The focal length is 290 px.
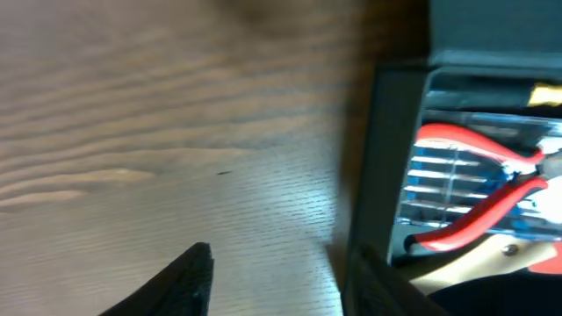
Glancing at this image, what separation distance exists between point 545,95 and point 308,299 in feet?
0.706

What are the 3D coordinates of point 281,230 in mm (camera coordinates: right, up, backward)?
(-1, -55, -216)

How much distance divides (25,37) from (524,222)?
1.129 feet

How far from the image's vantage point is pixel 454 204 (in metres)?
0.189

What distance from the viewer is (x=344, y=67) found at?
0.179 m

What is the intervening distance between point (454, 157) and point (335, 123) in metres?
0.079

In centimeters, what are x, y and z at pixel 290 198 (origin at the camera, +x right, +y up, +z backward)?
(0.5, -2.9, -20.8)

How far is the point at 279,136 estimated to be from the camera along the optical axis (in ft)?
0.638

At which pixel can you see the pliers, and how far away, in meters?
(493, 210), 0.161 meters

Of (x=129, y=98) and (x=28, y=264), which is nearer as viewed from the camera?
(x=129, y=98)

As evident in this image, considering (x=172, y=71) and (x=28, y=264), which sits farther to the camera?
(x=28, y=264)

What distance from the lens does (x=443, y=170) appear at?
0.185m

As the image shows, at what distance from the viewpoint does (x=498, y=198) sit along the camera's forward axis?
0.163 metres

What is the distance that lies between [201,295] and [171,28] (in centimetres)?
16.0

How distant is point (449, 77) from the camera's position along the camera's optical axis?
17.1 cm

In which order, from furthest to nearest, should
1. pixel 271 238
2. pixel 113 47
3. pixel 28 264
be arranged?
pixel 28 264 > pixel 271 238 > pixel 113 47

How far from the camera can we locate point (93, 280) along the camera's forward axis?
0.791 feet

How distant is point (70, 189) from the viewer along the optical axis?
0.708 ft
